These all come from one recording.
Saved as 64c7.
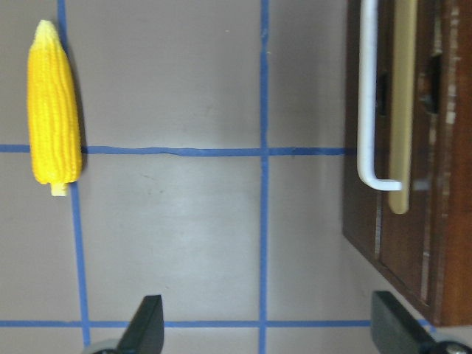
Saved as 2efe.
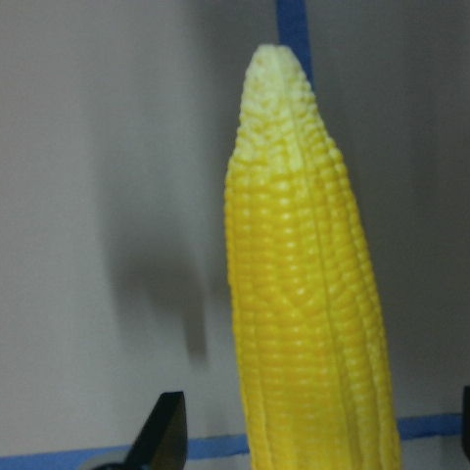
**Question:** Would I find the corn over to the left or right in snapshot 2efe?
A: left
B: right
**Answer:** B

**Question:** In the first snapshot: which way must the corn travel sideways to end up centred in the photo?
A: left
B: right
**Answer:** B

